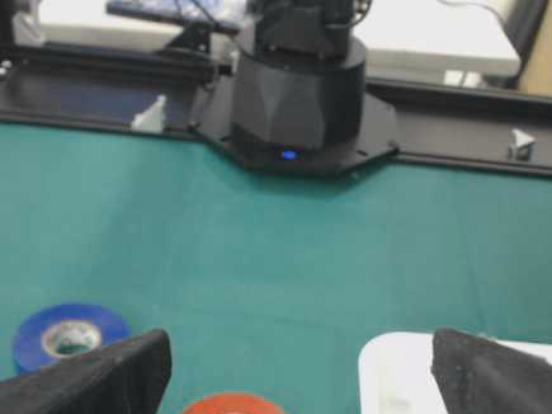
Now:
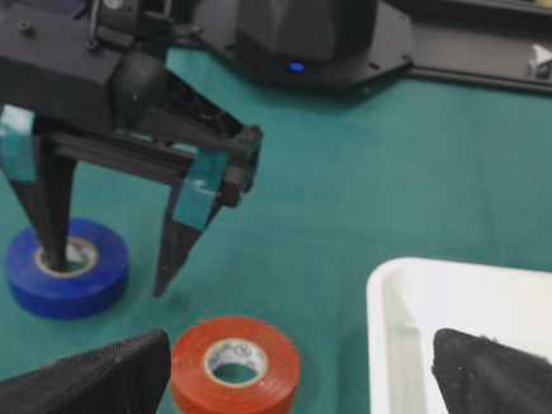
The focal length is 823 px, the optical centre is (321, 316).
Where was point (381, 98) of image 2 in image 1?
[369, 182]
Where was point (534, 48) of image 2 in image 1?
[514, 133]
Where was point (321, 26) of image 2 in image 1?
[311, 117]
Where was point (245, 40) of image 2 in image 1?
[239, 131]
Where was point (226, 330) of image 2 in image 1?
[226, 406]
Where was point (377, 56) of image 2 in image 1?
[364, 143]
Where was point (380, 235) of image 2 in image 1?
[371, 312]
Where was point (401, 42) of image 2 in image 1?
[387, 130]
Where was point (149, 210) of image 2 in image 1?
[149, 293]
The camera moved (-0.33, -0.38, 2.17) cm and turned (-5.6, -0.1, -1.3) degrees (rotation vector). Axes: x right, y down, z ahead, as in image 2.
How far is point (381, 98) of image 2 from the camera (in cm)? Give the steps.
Match in image 1: (369, 182)
Lens distortion: small
With the camera's turn undone = (369, 182) rotated by (5.6, 0.1, 1.3) degrees = (375, 99)
Disparity in x = 375 - 381 = -6 px, too small to triangulate
Depth by eye: about 72.1 cm
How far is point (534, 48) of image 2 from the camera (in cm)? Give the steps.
Match in image 1: (514, 133)
Lens distortion: small
With the camera's turn undone = (514, 133) rotated by (5.6, 0.1, 1.3) degrees = (526, 51)
Disparity in x = 526 - 534 = -8 px, too small to triangulate
Depth by eye: about 78.1 cm
